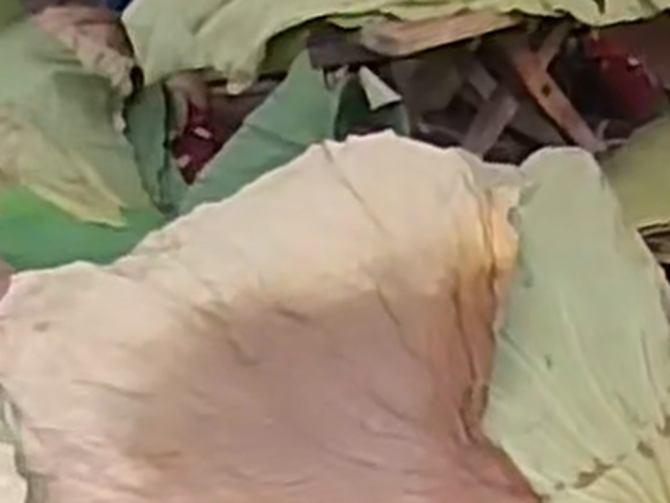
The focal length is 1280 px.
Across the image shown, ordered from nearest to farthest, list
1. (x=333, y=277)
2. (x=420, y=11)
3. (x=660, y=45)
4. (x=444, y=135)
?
1. (x=333, y=277)
2. (x=420, y=11)
3. (x=444, y=135)
4. (x=660, y=45)

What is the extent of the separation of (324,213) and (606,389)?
20.9 cm

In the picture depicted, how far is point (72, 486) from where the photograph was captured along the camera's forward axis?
692mm

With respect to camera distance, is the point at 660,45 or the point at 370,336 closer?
the point at 370,336

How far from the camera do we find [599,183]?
86.5 centimetres

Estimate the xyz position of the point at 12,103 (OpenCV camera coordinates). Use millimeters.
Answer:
(-297, -137, 1226)

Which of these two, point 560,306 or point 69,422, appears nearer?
point 69,422

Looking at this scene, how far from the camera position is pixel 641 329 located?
0.794 meters

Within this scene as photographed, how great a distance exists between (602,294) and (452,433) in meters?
0.163

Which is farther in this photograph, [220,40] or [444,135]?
[444,135]

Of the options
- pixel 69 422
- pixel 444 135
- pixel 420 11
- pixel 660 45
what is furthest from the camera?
pixel 660 45

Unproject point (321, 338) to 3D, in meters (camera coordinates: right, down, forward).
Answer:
(-0.008, 0.050, 0.744)

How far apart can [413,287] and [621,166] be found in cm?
41.3

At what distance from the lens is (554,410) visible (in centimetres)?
73.8

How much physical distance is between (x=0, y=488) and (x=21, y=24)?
32.93 inches

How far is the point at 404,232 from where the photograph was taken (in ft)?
2.609

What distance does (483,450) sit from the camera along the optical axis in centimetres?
71.0

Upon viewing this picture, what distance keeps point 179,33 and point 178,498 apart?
0.518 metres

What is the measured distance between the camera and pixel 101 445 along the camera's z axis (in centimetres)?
69.9

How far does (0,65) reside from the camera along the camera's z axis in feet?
4.319

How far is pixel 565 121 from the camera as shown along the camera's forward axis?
1.290m

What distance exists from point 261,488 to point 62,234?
0.402 metres

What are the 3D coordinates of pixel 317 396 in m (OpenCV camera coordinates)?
(-0.009, 0.082, 0.721)
